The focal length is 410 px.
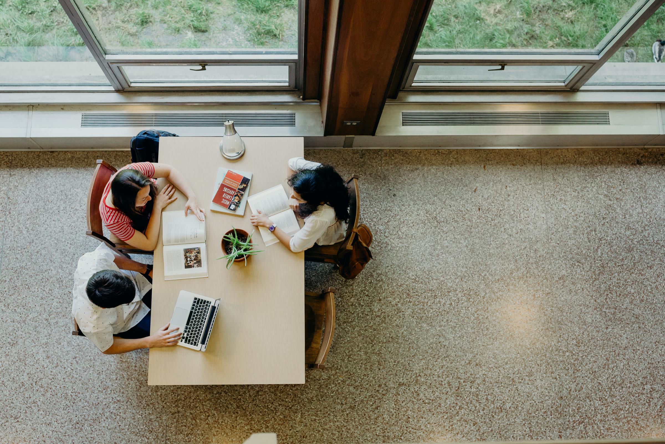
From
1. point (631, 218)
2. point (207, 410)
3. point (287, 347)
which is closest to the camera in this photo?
point (287, 347)

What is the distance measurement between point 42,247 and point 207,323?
1658mm

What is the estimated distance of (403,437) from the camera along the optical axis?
265cm

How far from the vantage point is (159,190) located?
2.19m

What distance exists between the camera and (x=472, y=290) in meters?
2.92

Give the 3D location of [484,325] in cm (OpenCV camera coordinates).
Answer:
(105, 72, 286)

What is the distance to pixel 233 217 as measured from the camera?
7.14 feet

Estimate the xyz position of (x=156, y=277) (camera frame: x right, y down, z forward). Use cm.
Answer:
(-88, 28, 206)

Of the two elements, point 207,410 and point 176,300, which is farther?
point 207,410

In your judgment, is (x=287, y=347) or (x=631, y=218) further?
(x=631, y=218)

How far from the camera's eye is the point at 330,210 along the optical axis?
6.97 ft

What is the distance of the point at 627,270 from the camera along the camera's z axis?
302cm

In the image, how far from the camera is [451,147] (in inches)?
126

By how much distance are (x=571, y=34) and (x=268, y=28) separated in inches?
79.9

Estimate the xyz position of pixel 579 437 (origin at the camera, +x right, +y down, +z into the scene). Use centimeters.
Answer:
(161, 140, 269)

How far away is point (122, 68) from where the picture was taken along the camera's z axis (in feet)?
9.27

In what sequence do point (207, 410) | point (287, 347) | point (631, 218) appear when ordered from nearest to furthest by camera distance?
1. point (287, 347)
2. point (207, 410)
3. point (631, 218)

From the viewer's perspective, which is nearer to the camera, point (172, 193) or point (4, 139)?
point (172, 193)

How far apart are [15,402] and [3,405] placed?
0.07 m

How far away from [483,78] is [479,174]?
0.70 meters

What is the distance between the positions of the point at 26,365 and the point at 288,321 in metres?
1.89

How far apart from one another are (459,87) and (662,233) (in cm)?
187

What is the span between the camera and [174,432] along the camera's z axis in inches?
102
